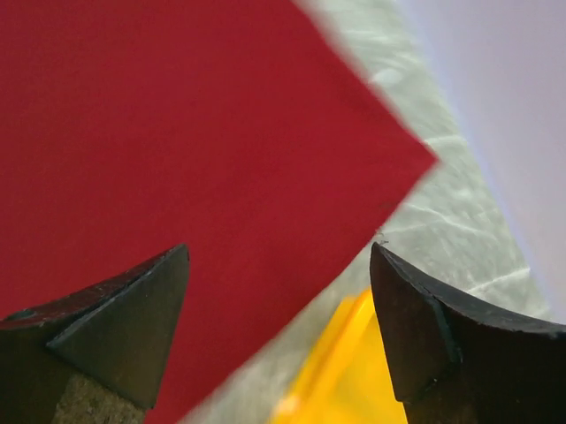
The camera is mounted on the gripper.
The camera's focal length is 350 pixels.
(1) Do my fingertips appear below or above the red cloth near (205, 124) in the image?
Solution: Below.
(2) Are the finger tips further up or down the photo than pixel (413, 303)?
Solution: Up.
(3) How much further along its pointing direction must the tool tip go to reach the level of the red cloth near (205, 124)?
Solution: 14.5 centimetres.
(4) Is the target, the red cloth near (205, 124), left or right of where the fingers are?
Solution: Left.
